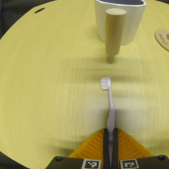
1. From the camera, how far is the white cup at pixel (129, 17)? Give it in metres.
about 0.119 metres
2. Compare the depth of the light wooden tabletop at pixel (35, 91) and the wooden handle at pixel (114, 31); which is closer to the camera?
the wooden handle
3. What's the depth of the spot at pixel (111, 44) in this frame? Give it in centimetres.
about 12.5 centimetres
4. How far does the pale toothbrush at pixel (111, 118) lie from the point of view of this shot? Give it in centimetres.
about 14.1 centimetres
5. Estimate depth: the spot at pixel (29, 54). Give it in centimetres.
about 23.4 centimetres
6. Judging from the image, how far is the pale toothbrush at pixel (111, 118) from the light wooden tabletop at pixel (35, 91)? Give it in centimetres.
about 15.2 centimetres
